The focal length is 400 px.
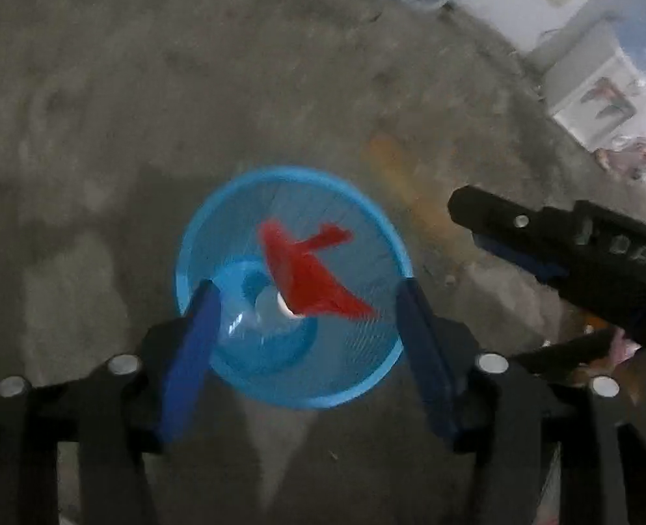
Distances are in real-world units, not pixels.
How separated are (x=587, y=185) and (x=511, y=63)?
494 mm

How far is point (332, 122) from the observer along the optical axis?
731mm

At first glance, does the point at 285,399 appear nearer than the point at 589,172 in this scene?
Yes

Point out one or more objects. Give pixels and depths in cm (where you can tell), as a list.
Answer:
- red wrapper (308,278)
- white dispenser (594,76): 97.7 cm
- round blue mesh basket (373,226)
- clear bottle (259,317)

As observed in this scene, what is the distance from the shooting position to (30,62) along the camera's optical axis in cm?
51.8

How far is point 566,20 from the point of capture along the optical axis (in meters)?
1.04

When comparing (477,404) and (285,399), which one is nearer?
(477,404)

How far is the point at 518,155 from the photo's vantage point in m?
0.96

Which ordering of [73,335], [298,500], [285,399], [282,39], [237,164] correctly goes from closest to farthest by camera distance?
[285,399] → [73,335] → [298,500] → [237,164] → [282,39]

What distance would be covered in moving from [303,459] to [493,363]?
52.5 cm

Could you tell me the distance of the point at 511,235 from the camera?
13.9 centimetres

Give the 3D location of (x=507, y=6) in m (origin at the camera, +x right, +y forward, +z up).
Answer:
(0.677, 1.096, 0.874)

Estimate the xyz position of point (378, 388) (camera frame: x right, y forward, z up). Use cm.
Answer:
(8.7, 60.9, -20.1)

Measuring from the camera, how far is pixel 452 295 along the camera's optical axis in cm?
71.5

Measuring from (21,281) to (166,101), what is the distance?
0.39m

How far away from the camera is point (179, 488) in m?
0.46

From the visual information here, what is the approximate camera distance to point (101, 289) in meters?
0.49

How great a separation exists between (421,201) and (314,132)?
24.6cm
